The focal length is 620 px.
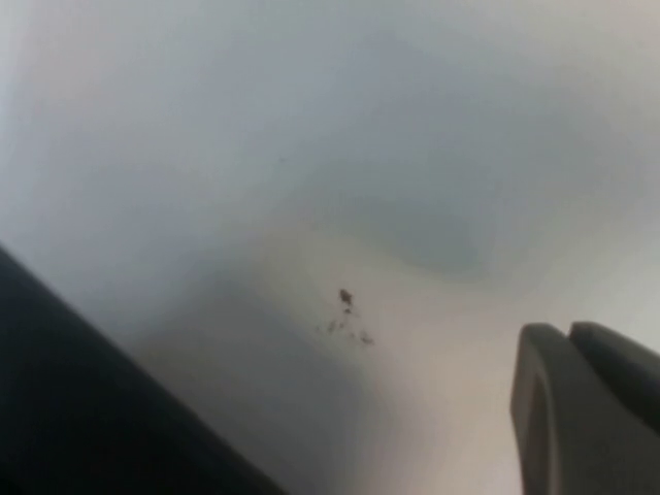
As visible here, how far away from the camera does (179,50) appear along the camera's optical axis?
0.596 feet

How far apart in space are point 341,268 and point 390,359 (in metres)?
0.028

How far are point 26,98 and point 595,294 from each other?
0.581 ft

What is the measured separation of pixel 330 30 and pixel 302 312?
78 mm

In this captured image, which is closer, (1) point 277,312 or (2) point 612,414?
(2) point 612,414

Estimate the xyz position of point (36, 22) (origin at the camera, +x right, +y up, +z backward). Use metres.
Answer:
(-0.090, 0.074, -0.195)

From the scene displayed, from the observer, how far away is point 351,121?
0.554 feet

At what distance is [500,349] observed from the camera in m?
0.164

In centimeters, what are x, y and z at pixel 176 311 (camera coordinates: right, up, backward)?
(-4.6, -1.6, -19.1)

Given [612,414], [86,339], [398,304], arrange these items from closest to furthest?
[612,414] < [86,339] < [398,304]

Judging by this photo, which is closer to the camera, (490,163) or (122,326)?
(490,163)

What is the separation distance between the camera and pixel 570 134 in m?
0.153

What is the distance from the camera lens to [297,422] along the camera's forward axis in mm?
183

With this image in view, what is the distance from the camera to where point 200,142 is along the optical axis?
0.600 ft

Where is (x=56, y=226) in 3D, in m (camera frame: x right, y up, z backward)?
(-0.087, 0.011, -0.201)

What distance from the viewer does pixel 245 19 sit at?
0.175m

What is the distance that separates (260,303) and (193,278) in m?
0.023

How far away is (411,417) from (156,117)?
11.4cm

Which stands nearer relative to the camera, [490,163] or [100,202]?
[490,163]

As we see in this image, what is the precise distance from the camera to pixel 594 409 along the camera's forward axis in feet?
0.278

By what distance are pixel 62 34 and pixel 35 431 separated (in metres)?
0.118

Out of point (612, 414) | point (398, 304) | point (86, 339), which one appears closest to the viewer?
point (612, 414)

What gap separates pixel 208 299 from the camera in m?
0.187
